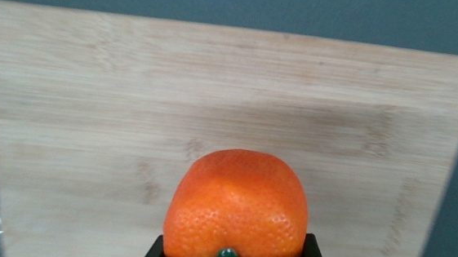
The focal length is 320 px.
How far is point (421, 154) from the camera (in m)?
0.218
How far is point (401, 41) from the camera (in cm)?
20.3
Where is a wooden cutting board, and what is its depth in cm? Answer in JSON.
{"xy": [110, 102], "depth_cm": 20.8}
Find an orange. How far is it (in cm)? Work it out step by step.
Position in the image: (235, 223)
Opposite edges: (167, 212), (303, 241)
Size in the image = sqrt((303 - 167)**2 + (241 - 212)**2) = 139 px
Real size ~ 5.9 cm
Depth = focal length * real size / size in the image = 320 * 5.9 / 139 = 13.6 cm
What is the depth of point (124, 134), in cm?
21.5
